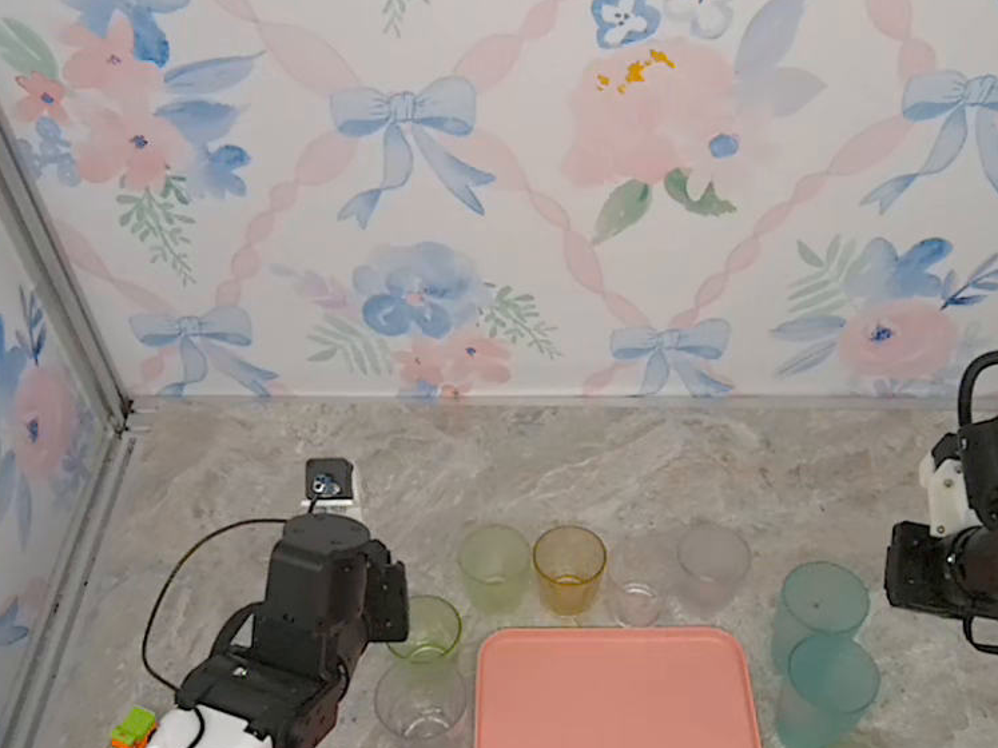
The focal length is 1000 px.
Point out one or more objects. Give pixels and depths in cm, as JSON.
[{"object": "amber yellow cup", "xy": [559, 550], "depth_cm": 104.7}, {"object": "clear frosted cup", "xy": [640, 589], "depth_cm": 106.1}, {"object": "clear textured cup", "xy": [715, 561], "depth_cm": 100.0}]
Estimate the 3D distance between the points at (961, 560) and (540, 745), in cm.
41.6
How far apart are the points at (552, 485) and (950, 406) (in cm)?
53.8
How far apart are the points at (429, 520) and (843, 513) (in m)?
0.477
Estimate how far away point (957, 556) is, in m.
0.748
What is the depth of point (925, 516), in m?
1.142
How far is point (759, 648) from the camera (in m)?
1.028
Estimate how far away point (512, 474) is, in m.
1.179
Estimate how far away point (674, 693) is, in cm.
97.7
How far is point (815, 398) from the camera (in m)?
1.292
